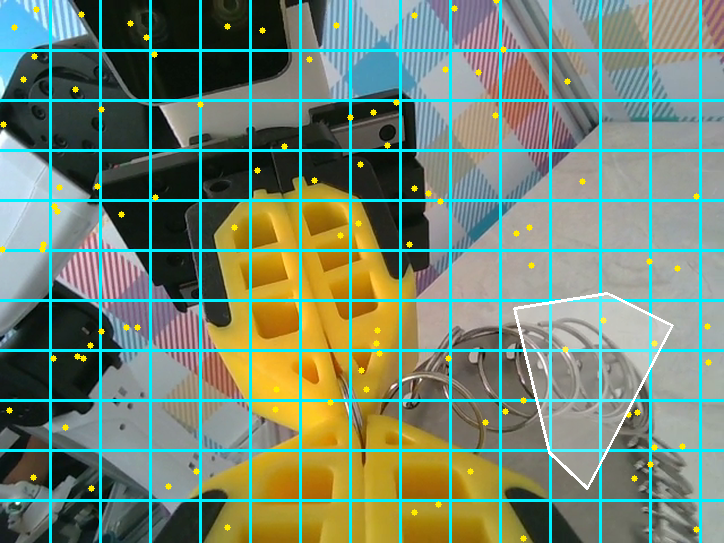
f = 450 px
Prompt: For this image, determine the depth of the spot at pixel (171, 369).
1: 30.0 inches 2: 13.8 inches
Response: 1

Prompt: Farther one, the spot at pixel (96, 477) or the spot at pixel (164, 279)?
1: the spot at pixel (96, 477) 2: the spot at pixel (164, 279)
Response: 1

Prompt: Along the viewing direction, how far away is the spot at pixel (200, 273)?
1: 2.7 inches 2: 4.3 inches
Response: 2

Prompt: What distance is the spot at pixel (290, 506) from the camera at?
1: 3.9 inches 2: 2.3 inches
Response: 2

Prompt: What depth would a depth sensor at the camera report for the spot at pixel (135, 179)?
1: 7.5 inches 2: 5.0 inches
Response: 2

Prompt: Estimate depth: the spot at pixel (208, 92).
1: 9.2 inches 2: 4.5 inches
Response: 2

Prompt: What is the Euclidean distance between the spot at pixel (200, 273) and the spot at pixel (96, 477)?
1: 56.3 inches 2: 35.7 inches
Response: 1

